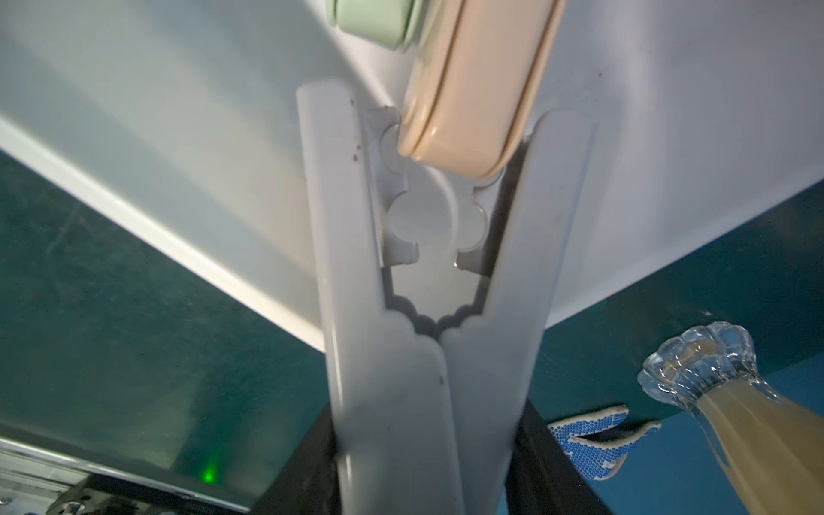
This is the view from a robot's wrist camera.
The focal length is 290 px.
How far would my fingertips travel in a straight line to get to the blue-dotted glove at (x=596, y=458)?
340 millimetres, roughly.
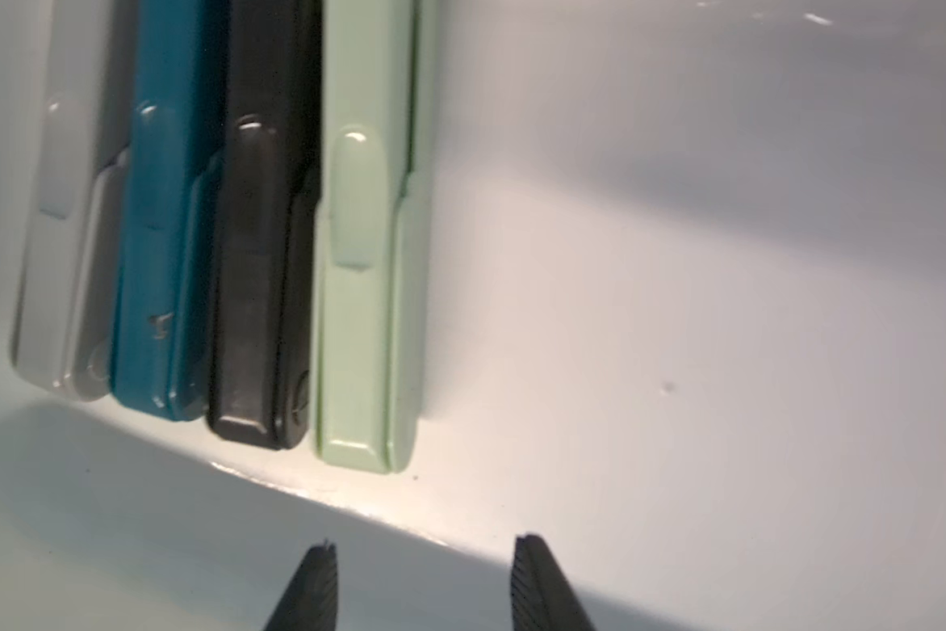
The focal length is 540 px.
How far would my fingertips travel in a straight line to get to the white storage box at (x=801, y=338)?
128 millimetres, roughly.
